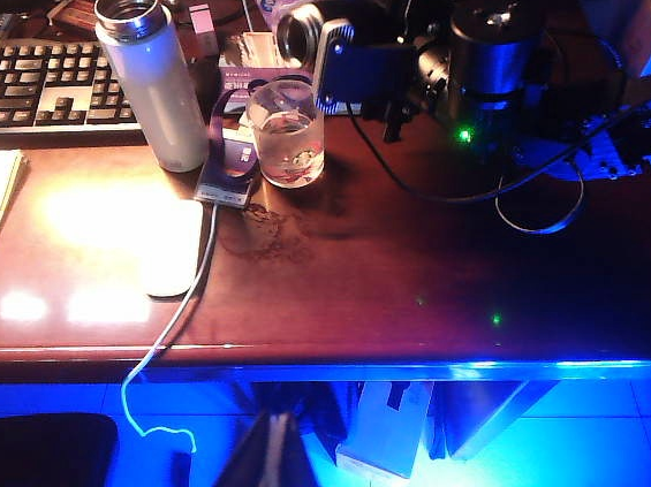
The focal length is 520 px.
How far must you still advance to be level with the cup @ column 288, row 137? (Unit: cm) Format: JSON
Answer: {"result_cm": 41.7}
